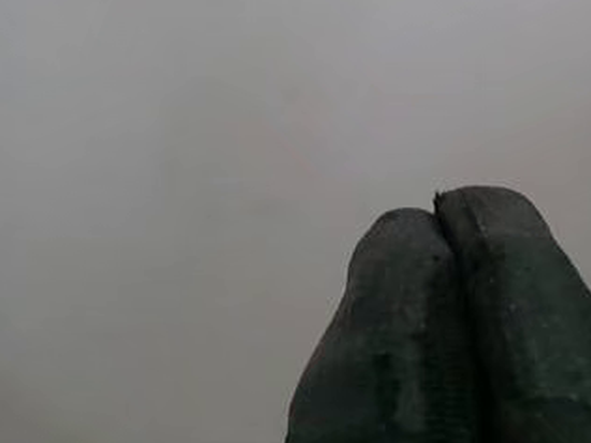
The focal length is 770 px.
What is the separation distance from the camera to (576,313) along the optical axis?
6.8cm

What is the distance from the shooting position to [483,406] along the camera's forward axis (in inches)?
2.51

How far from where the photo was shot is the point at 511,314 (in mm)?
67

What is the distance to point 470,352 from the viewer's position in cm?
6.8

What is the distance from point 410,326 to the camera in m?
0.07

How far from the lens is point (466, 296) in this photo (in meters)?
0.07

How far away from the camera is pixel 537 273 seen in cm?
7.2

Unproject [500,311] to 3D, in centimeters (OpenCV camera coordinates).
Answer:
(1.9, 0.8, 6.9)

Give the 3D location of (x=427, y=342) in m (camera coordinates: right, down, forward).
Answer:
(0.011, 0.010, 0.066)

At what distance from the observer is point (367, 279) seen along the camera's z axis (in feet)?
0.25

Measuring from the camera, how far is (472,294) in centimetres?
7.2
